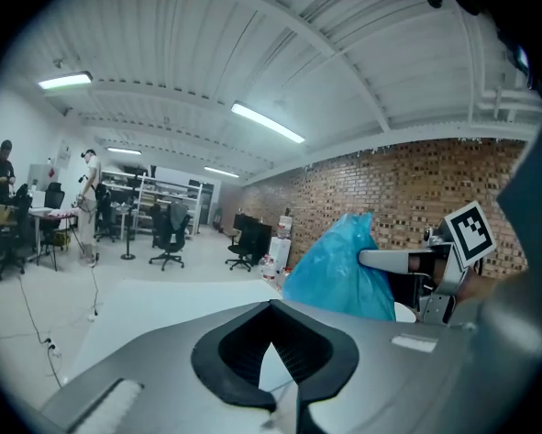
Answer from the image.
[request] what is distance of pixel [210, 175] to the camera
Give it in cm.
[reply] That's 471.2 centimetres.
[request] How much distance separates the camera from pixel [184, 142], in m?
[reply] About 2.861 metres.
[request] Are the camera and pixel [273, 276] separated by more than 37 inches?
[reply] Yep.
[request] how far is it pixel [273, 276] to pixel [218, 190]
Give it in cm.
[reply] 455.9 centimetres
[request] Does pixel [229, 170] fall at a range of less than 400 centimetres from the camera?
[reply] Nope.
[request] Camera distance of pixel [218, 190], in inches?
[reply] Close to 217.1 inches.
